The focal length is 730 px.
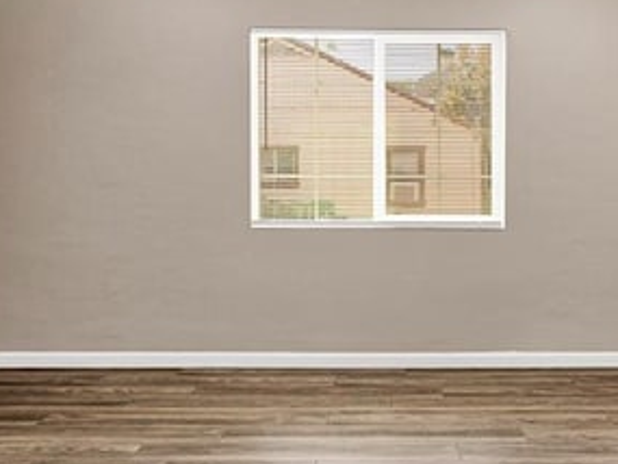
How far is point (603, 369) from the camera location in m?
4.29

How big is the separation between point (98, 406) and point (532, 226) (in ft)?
8.58

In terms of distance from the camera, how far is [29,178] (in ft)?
15.3

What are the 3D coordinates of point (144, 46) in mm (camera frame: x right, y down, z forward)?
(-980, -1126, 4530)

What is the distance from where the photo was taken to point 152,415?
12.3ft

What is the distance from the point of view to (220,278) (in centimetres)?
458

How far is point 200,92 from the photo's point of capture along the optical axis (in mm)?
4519

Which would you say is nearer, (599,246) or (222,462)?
(222,462)

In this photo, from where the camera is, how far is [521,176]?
14.2 feet

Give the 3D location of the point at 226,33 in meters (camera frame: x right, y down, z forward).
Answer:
(-0.49, -1.21, 4.48)

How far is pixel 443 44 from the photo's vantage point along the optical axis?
4.44m

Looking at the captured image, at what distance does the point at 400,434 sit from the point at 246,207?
1.80 meters

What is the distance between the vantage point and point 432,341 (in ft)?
14.7

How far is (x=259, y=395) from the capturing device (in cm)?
401

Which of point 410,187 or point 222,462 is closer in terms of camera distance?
point 222,462

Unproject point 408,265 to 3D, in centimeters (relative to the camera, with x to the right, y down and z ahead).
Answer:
(62, 20, 448)

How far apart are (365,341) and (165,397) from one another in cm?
122

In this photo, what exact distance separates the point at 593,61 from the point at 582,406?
2050mm

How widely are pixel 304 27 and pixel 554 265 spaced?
6.90 ft

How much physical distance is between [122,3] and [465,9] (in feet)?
6.80
